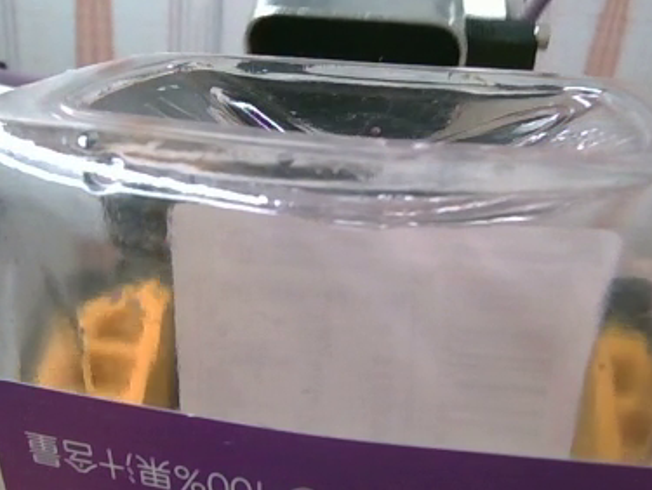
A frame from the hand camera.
**Question:** Camera distance of the spot at pixel (518, 58)? No need to be exact.
**Answer:** It's roughly 6 in from the lens.

**Question:** How much more distant than the spot at pixel (115, 485) is the spot at pixel (393, 26)? No need to be exact.
**Answer:** It's 3 in farther away.

**Question:** What's the 3D distance the spot at pixel (115, 485) to the spot at pixel (393, 26)? No need to be exact.
**Answer:** It's about 4 in.

**Question:** What's the depth of the spot at pixel (405, 65) in this frame? No need to be exact.
**Answer:** Somewhere near 5 in.

**Question:** What is the distance between the spot at pixel (59, 2) and the spot at pixel (171, 476), measured point to point? No need to be exact.
**Answer:** I get 28 in.

**Question:** Of the two, the spot at pixel (171, 476) and the spot at pixel (59, 2), which is closest to the camera?
**Answer:** The nearer one is the spot at pixel (171, 476).

